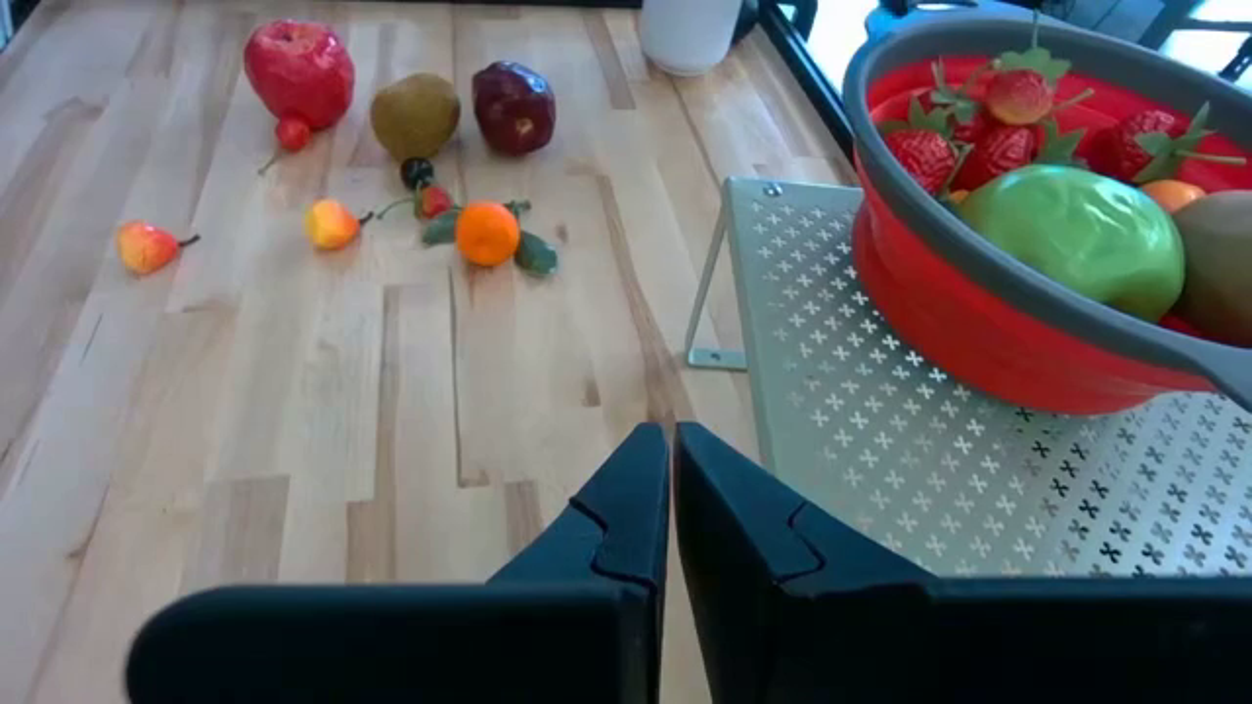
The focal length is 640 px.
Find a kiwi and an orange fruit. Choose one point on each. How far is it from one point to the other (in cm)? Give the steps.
Kiwi: pixel (415, 108), depth ≈ 47.7 cm
Orange fruit: pixel (490, 231), depth ≈ 42.6 cm
Gap across the image ≈ 12.2 cm
Depth gap = 47.7 - 42.6 = 5.1 cm
Total distance = sqrt(gap across the image^2 + depth gap^2) = sqrt(12.2^2 + 5.1^2) = 13.2 cm
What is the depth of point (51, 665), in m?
0.275
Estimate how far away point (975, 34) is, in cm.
28.1
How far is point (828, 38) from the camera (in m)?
0.713
